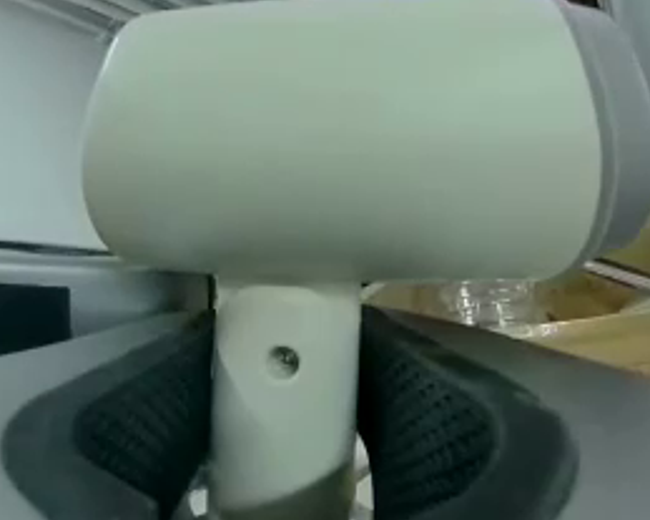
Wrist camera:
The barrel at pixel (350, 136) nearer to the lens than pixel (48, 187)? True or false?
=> true
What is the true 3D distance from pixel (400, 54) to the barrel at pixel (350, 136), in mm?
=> approximately 17 mm
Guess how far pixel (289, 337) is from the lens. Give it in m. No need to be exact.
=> approximately 0.09 m
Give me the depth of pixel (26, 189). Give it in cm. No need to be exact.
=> approximately 190 cm
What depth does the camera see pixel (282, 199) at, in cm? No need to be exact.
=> approximately 7 cm
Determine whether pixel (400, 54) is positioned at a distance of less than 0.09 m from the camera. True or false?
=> true
